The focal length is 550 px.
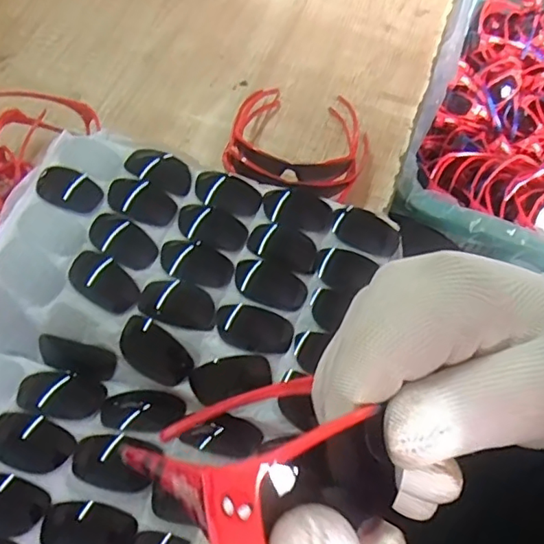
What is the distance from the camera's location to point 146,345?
41.0cm

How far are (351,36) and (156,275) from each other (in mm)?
451

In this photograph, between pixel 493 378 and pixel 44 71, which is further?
pixel 44 71

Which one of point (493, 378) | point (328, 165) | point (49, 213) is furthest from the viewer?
point (328, 165)

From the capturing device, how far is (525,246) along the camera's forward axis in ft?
1.986

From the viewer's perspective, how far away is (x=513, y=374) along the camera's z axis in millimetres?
167

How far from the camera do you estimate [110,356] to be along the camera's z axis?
380mm

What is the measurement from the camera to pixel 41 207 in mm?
418

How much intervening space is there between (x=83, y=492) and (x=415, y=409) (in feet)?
0.852

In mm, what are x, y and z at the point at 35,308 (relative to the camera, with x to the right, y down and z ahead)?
(-167, 26, 386)

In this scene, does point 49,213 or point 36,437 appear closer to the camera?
point 36,437

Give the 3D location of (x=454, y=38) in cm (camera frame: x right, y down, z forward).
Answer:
(23.8, -30.6, 71.4)

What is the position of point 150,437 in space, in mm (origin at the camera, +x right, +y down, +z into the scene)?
(-79, 108, 355)

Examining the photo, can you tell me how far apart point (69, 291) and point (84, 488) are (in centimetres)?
13.2

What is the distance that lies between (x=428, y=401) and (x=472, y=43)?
1.008m

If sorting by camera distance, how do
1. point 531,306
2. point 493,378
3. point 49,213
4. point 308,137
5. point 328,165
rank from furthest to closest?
point 308,137 → point 328,165 → point 49,213 → point 531,306 → point 493,378

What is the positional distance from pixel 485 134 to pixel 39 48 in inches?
26.43

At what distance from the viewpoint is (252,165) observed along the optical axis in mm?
533

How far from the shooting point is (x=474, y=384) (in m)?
0.164

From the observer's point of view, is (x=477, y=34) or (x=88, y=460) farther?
(x=477, y=34)

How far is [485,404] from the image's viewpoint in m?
0.159

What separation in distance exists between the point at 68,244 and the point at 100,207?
39mm

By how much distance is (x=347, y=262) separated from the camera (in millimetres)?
439
